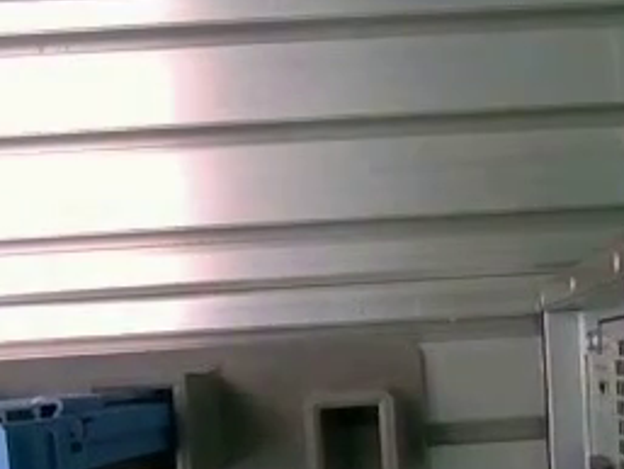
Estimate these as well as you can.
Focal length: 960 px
Looking at this photo, what's the depth of the point at <71, 23> (m)?
Answer:
About 0.396 metres from the camera.
Looking at this photo, what's the depth of the point at <105, 198> (m)?
Answer:
About 0.386 metres from the camera.
Looking at this photo, what's the depth of the point at <236, 207> (m)?
Answer:
About 0.380 metres from the camera.
Looking at this photo, what's the depth of the point at <552, 181> (m)?
Answer:
About 0.367 metres from the camera.
Looking at this photo, what's the depth of the point at <98, 270> (m)?
Answer:
About 0.384 metres from the camera.
Looking at this photo, what's the depth of the point at <576, 351> (m)?
Answer:
About 0.345 metres from the camera.
